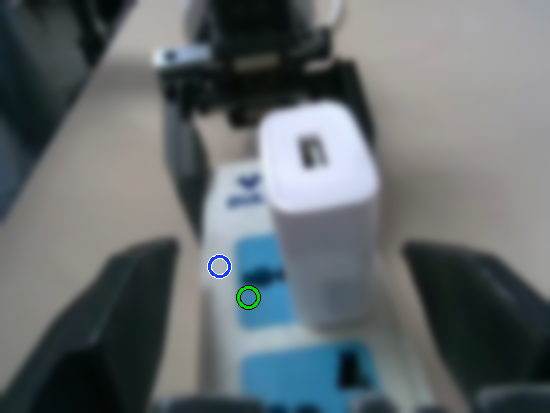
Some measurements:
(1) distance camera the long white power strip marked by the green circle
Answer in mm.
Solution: 104
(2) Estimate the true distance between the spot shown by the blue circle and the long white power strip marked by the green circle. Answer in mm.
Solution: 15
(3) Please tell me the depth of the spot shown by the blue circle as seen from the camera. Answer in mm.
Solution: 114
